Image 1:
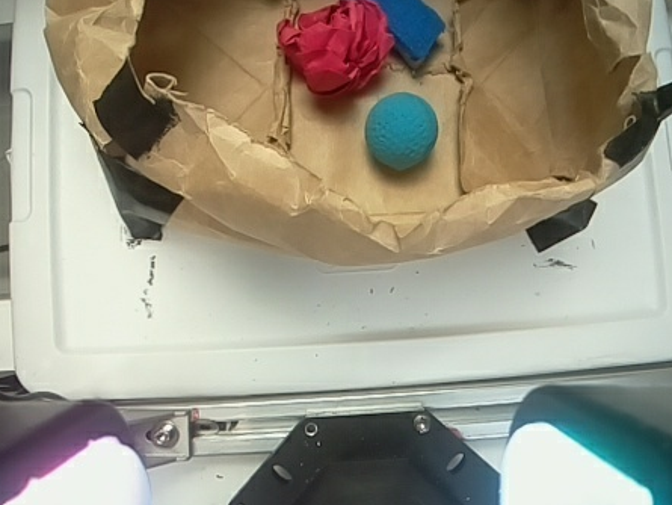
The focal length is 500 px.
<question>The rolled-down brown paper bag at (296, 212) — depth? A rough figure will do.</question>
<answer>approximately 17 centimetres</answer>
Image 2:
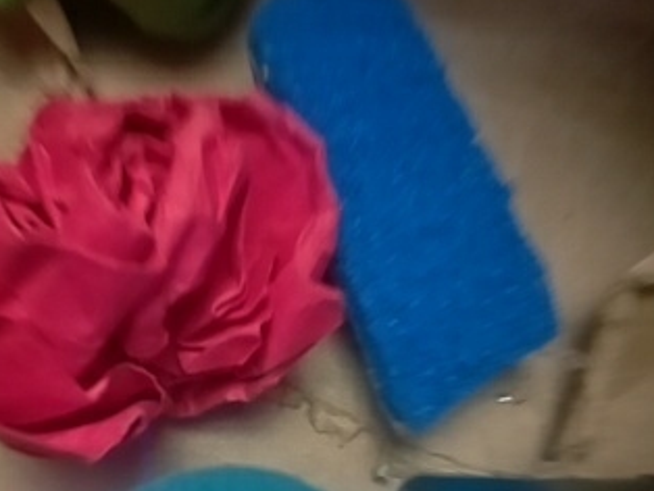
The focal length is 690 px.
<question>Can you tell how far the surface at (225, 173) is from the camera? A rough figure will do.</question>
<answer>approximately 8 centimetres</answer>
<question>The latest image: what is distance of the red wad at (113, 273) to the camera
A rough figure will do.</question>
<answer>approximately 7 centimetres</answer>
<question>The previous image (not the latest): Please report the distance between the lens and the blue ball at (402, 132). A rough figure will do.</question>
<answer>approximately 27 centimetres</answer>
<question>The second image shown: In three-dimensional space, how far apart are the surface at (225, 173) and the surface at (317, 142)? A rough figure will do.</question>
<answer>approximately 2 centimetres</answer>
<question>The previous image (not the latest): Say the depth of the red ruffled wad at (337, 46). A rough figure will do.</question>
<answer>approximately 26 centimetres</answer>
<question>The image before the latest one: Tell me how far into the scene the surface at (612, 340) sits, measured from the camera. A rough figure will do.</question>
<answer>approximately 30 centimetres</answer>
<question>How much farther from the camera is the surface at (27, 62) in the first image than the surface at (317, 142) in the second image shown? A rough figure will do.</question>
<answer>21 centimetres</answer>
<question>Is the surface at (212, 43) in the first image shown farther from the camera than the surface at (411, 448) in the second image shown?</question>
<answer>yes</answer>
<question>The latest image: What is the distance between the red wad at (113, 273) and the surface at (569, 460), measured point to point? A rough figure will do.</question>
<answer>approximately 8 centimetres</answer>
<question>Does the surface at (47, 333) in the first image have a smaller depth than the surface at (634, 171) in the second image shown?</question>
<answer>no</answer>
